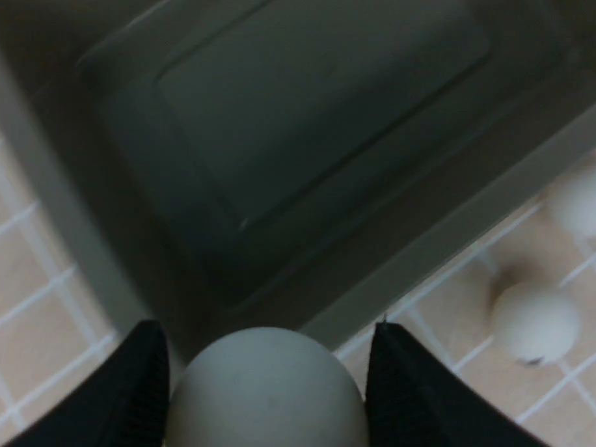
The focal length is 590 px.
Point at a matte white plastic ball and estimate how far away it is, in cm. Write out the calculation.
Position in the image: (267, 389)
Edges: (176, 387), (356, 387)
Size in pixels = 356 - 176 = 180 px
Real size ≈ 3.2 cm
Depth = focal length × real size / size in pixels = 590 × 3.2 / 180 = 10.5 cm
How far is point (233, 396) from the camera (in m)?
0.10
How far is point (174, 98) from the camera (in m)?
0.32
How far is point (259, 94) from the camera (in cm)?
31.6
